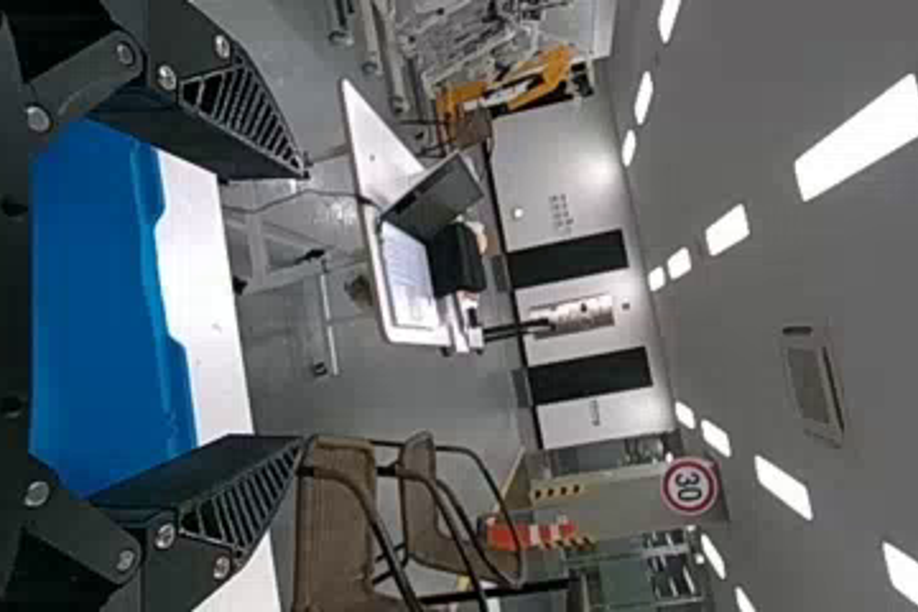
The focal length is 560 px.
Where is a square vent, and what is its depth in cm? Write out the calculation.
Location: (814, 396)
Opposite edges: (803, 324), (822, 438)
Apparent span = √((822 − 803)² + (438 − 324)²) = 116 px
Physical span ≈ 81.0 cm
Depth = focal length × physical span / apparent span = 560 × 81.0 / 116 = 391.0 cm
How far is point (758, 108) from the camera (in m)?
4.049
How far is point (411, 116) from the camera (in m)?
4.915
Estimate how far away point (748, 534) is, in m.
6.394
